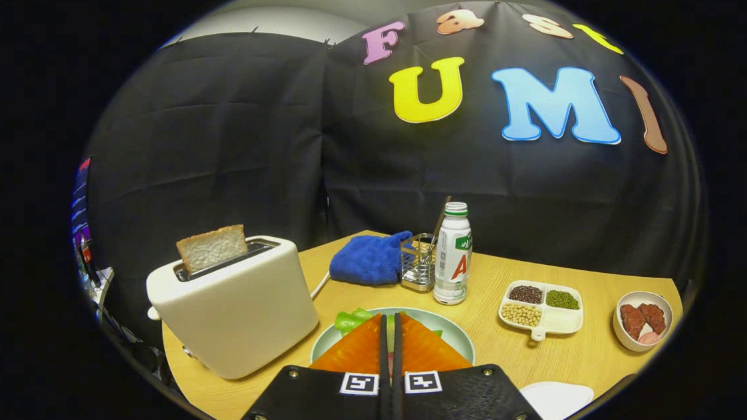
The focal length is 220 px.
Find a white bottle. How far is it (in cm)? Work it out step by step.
Pixel: (453, 254)
Endpoints: (436, 252), (471, 254)
Apparent size = √((471 − 436)² + (254 − 252)²) = 35 px
True size ≈ 5.9 cm
Depth = focal length × true size / apparent size = 220 × 5.9 / 35 = 37.1 cm
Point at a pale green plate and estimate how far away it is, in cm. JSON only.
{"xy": [458, 337], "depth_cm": 24.9}
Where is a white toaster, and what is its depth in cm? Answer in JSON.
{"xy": [241, 307], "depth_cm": 18.3}
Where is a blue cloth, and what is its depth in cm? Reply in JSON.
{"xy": [370, 257], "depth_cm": 47.1}
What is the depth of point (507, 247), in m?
0.575
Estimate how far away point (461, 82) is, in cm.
52.7
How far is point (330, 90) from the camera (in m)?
0.907
